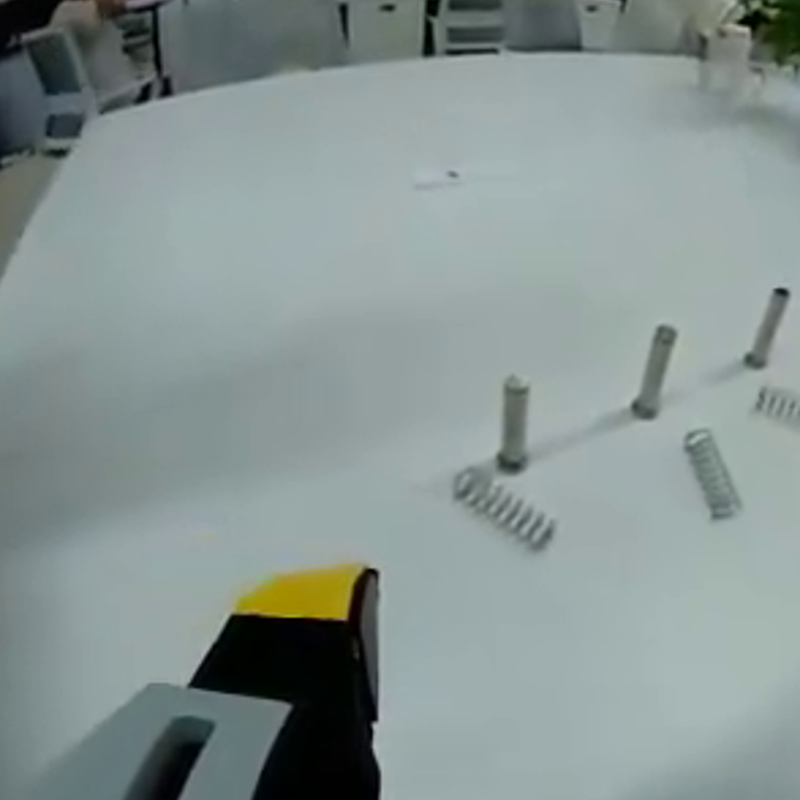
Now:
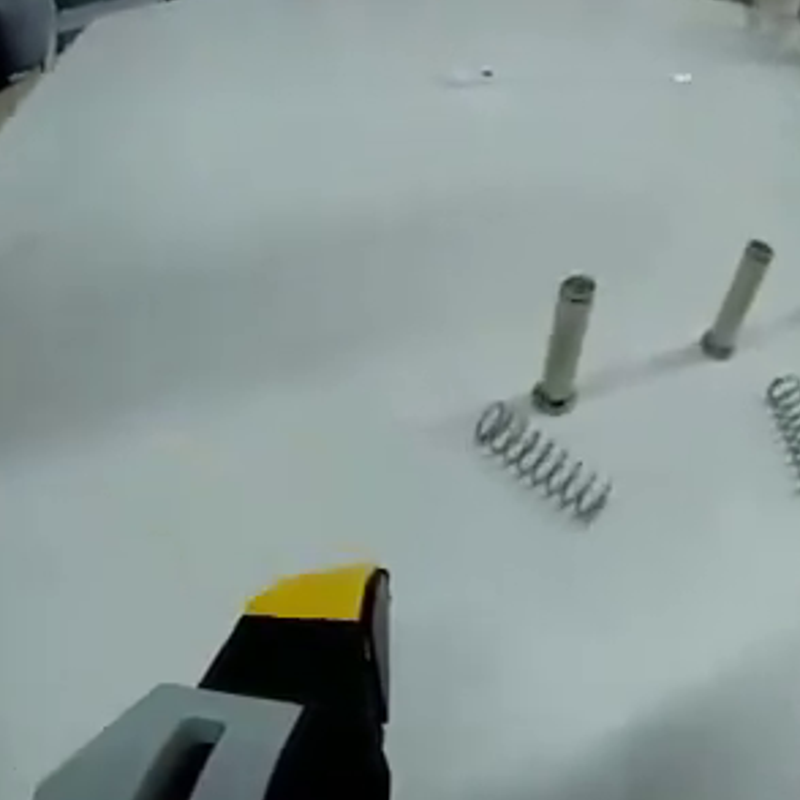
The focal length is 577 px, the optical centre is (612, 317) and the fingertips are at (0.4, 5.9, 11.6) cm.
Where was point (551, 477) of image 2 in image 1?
[510, 520]
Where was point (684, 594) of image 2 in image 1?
[615, 601]
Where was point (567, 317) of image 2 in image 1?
[512, 404]
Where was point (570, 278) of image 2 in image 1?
[510, 379]
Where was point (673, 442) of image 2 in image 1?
[606, 488]
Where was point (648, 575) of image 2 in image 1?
[587, 588]
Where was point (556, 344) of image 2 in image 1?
[507, 423]
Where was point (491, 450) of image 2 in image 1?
[465, 503]
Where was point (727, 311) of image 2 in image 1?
[648, 382]
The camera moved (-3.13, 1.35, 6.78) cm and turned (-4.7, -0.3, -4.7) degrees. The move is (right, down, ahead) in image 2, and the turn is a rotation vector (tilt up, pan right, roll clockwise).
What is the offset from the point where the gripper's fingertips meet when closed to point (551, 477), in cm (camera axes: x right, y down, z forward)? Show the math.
Match in image 1: (510, 520)
Lens distortion: too large to triangulate
Depth by eye ≈ 19.6 cm
Right of the camera ≈ -2.1 cm
Down from the camera ≈ 5.6 cm
Offset = (right, down, depth) - fingertips = (-2.1, 5.6, 19.6) - (0.4, 5.9, 11.6) = (-2.5, -0.3, 8.0) cm
Would the fingertips close on that exact spot? no
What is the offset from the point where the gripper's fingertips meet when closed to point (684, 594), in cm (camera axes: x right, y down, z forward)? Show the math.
Match in image 1: (615, 601)
Lens distortion: too large to triangulate
Depth by eye ≈ 17.2 cm
Right of the camera ≈ 2.4 cm
Down from the camera ≈ 9.0 cm
Offset = (right, down, depth) - fingertips = (2.4, 9.0, 17.2) - (0.4, 5.9, 11.6) = (2.0, 3.1, 5.6) cm
Would the fingertips close on that exact spot? no
